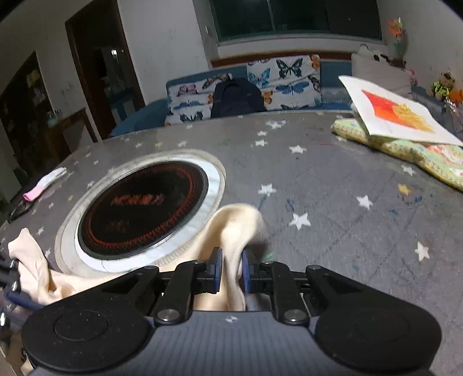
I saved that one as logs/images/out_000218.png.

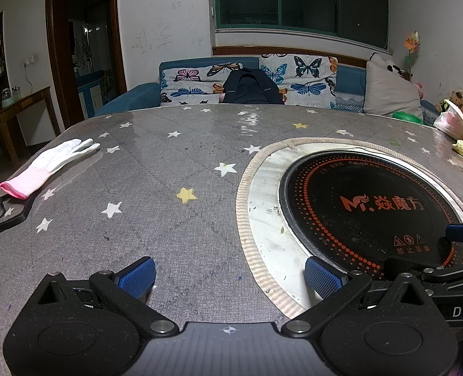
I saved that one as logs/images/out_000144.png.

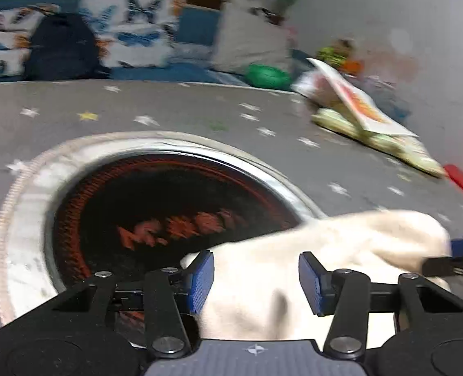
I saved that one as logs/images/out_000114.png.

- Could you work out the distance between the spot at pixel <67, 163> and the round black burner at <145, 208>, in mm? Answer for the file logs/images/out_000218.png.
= 568
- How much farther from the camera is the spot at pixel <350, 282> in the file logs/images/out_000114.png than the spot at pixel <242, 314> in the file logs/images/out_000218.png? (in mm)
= 31
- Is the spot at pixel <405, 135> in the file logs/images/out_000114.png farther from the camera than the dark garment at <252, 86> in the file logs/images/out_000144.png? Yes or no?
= no
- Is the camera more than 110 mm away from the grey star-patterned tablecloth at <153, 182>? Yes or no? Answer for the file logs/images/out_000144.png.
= yes
